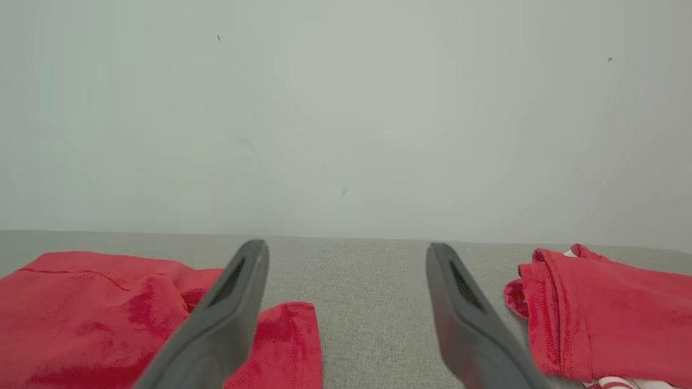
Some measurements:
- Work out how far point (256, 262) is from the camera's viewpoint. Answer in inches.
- 3.8 inches
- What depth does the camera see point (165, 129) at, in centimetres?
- 67.7 centimetres
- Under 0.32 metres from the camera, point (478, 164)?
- no
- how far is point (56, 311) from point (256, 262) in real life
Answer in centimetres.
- 22.2 centimetres
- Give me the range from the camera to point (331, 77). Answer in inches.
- 24.0 inches
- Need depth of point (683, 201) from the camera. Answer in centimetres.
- 60.6 centimetres
